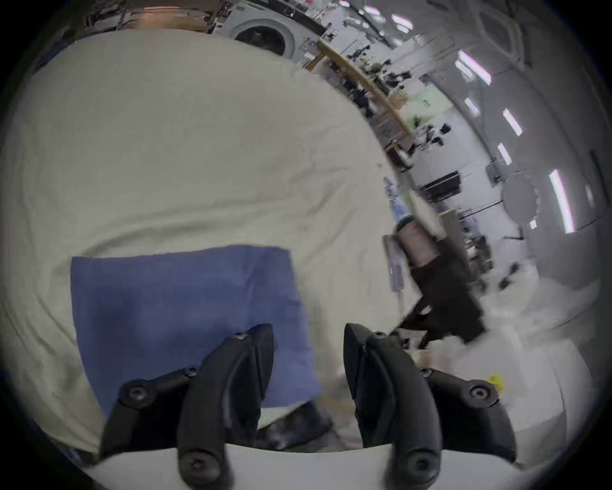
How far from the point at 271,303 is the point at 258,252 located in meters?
0.065

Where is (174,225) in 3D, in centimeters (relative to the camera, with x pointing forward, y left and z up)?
(16.5, 14.4, 2.2)

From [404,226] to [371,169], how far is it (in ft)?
1.776

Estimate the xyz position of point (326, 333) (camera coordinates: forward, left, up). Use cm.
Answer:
(26.2, -3.2, -13.8)

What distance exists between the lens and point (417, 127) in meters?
2.815

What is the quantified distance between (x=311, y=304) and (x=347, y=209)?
9.13 inches

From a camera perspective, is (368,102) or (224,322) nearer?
(224,322)

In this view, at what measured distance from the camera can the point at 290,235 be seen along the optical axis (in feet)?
0.891

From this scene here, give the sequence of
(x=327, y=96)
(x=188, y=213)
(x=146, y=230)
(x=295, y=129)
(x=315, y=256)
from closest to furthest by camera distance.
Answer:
1. (x=146, y=230)
2. (x=188, y=213)
3. (x=315, y=256)
4. (x=295, y=129)
5. (x=327, y=96)

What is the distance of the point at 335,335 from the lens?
10.75 inches

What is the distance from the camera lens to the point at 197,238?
180 millimetres

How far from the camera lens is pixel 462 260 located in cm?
11.9

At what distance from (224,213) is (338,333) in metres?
0.253

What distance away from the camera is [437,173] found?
3653 millimetres

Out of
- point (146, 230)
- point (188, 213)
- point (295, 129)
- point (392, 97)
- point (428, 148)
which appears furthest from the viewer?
point (428, 148)

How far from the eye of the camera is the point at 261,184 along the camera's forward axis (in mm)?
261

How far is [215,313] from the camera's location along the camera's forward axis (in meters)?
0.166

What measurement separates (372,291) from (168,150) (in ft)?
1.462

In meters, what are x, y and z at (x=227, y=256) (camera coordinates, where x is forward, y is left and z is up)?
(0.194, 0.090, -0.013)

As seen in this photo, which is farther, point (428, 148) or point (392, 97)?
point (428, 148)

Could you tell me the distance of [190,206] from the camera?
18.3 cm

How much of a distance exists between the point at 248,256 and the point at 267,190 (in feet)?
0.369
